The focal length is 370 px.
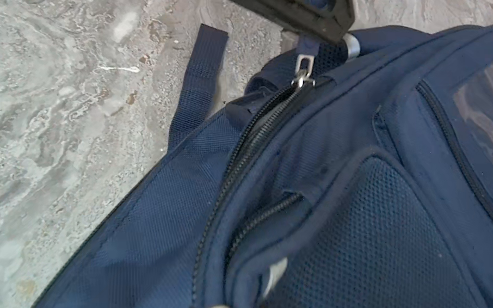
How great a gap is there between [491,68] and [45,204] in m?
0.295

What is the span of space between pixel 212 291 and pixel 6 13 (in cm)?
27.1

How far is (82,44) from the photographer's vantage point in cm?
26.3

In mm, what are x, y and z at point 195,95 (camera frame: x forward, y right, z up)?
(274, -40, 43)

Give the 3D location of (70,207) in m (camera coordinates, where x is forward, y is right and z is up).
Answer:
(0.222, -0.109, -0.030)

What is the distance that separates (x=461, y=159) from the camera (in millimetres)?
204

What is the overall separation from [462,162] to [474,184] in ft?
0.039

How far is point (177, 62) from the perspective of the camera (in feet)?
0.930

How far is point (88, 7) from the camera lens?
0.907 feet

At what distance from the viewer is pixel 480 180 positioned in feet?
0.670

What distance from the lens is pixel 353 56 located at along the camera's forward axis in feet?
0.648

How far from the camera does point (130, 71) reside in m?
0.267

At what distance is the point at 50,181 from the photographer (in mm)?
223

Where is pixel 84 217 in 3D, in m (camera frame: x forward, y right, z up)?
(0.222, -0.100, -0.036)

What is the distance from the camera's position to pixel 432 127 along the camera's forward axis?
20.3 centimetres
